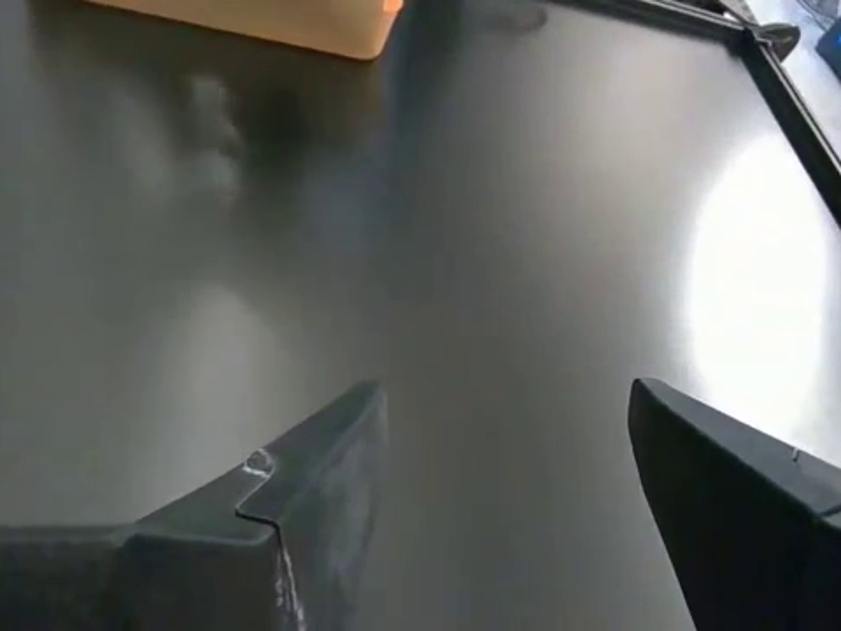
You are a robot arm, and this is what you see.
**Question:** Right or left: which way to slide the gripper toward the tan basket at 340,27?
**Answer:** left

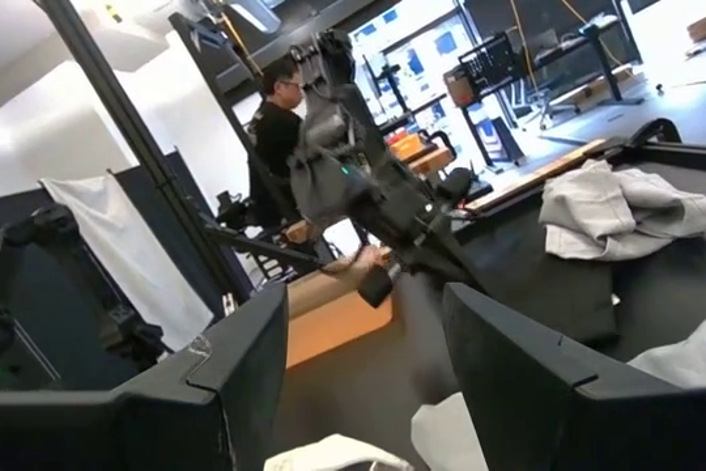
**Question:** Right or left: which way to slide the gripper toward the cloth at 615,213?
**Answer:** right

